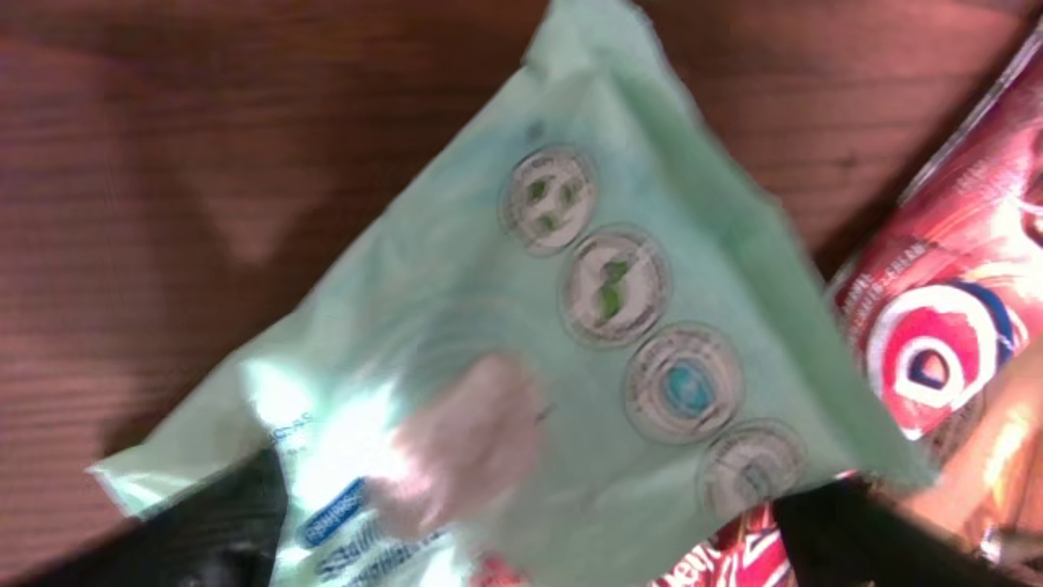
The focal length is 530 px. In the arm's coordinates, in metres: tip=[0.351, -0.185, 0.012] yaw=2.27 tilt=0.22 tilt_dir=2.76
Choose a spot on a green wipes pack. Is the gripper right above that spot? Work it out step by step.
Green wipes pack: pixel (551, 380)
Spot straight below the gripper: (519, 481)
Gap right in the picture ≈ 0.004 m
Gap up in the picture ≈ 0.023 m
Picture right, in the arm's axes = (cos(yaw), sin(yaw)) = (cos(2.27), sin(2.27)) = (-0.644, 0.765)
Picture up, in the arm's axes = (-sin(yaw), cos(yaw)) = (-0.765, -0.644)
Move = gap right * picture right + gap up * picture up = 0.004 * (-0.644, 0.765) + 0.023 * (-0.765, -0.644) = (-0.020, -0.012) m
New position = tip + move = (0.351, -0.185) + (-0.020, -0.012) = (0.331, -0.197) m
Length of the move = sqrt((-0.020)^2 + (-0.012)^2) = 0.023 m
Lined up (within 0.02 m)? 0.023 >= 0.02, so no
